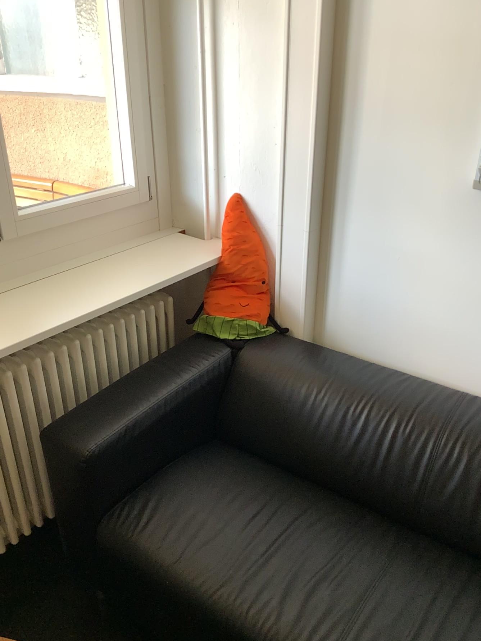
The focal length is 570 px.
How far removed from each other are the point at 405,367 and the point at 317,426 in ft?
1.22

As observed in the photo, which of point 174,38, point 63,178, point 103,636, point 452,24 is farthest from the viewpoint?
point 63,178

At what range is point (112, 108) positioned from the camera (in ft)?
6.60

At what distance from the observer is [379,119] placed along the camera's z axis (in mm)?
1622

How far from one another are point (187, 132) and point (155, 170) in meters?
0.23

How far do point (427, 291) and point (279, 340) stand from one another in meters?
0.55

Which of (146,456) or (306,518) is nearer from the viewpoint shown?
(306,518)

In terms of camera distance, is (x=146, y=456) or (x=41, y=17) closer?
(x=146, y=456)

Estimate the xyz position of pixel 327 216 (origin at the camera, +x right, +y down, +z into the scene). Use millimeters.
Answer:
(283, -338, 1854)

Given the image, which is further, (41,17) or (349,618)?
(41,17)

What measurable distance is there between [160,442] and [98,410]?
245 mm

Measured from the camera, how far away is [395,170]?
1645 millimetres

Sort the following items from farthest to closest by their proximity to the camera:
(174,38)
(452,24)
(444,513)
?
(174,38) > (444,513) > (452,24)

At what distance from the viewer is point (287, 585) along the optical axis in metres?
1.36

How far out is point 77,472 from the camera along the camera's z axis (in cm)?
165

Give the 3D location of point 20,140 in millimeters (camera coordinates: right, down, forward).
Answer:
(-1081, -883, 2795)

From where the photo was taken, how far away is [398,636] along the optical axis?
1243 millimetres

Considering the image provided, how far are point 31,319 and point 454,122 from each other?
1234mm

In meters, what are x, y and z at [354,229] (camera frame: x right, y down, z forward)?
(0.36, -0.29, 1.80)

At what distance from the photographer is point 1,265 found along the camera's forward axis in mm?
1738

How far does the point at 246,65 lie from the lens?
1.80m

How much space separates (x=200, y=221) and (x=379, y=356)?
80 centimetres

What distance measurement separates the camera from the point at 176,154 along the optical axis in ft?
7.04
